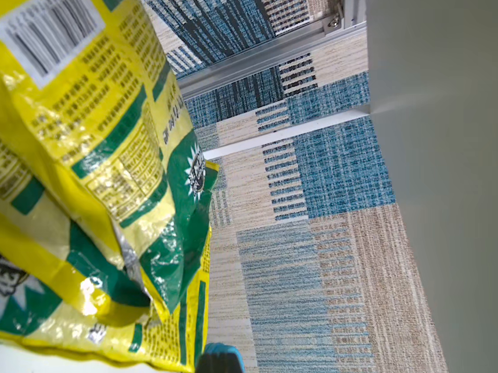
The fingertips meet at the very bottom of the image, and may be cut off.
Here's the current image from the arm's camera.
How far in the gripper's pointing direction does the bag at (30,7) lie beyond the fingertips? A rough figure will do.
around 0.04 metres

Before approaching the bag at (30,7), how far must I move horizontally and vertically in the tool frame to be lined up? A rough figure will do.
left by 0.05 metres, up by 0.09 metres

